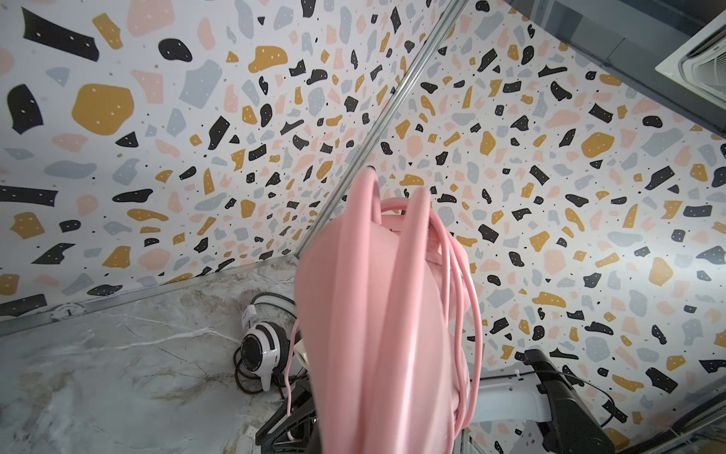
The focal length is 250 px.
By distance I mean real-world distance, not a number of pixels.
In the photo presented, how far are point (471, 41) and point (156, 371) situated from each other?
1.016 m

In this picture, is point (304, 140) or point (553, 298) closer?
point (304, 140)

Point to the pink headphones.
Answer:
(377, 315)

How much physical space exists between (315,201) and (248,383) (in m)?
0.517

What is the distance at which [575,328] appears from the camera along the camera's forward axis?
68.8 cm

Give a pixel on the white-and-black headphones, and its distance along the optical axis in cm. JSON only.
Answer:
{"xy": [262, 347], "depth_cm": 49.0}

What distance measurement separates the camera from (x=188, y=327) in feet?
1.697

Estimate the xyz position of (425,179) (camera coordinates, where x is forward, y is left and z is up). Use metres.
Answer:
(0.802, -0.214, 0.174)

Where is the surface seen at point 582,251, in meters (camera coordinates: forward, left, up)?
(0.670, -0.593, -0.030)

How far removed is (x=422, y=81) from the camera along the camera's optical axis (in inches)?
30.02

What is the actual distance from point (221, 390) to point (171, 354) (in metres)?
0.109

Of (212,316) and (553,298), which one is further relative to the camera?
(553,298)

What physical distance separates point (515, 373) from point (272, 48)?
2.059ft

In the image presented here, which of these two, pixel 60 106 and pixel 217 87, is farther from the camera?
pixel 217 87

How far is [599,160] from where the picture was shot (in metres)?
0.648

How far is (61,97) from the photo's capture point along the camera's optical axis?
28.1 cm

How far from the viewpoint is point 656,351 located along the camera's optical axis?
0.618 metres

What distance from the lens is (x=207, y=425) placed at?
421mm

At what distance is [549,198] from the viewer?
27.31 inches
